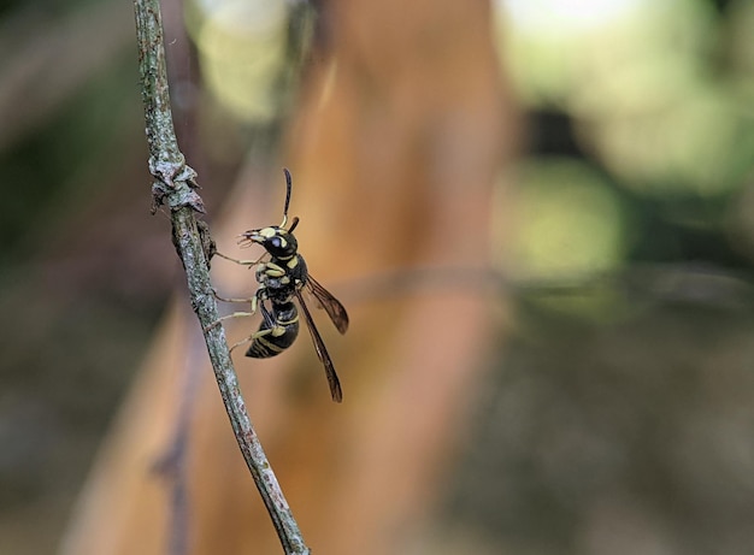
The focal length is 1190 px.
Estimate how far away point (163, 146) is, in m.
0.067
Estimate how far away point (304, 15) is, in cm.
12.0
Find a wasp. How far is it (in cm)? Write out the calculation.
Position in the image: (282, 294)
Opposite edges: (284, 169), (333, 400)
Size in pixels = √((333 − 284)² + (400 − 169)²) = 236 px
Actual size ≈ 2.0 cm
Distance from the camera = focal length × actual size ÷ size in pixels = 1190 × 2.0 ÷ 236 = 10.1 cm
